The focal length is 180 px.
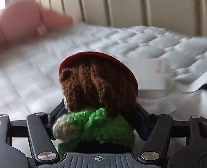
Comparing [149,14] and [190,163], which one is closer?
[190,163]

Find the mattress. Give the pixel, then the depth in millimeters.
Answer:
(27, 72), 367 millimeters

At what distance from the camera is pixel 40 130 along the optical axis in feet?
0.274

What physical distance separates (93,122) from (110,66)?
0.040 m

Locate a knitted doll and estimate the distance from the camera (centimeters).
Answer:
(95, 95), 10.4 centimeters

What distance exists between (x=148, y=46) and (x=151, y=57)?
0.180ft

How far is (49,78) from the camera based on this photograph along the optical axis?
0.318 m

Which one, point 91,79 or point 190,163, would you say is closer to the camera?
point 190,163

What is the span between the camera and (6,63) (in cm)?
46.6

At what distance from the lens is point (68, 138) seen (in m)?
0.090

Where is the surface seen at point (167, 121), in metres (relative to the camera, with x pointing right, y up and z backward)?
(0.036, -0.022, -0.094)

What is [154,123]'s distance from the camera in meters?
0.098

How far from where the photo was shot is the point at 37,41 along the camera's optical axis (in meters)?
0.624

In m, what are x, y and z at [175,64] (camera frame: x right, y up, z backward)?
(0.119, 0.029, -0.269)

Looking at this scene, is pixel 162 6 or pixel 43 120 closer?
pixel 43 120

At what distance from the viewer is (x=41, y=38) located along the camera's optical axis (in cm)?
64.3

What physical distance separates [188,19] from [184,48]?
15.1cm

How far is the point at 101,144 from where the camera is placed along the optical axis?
0.091 m

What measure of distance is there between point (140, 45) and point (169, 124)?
30.8cm
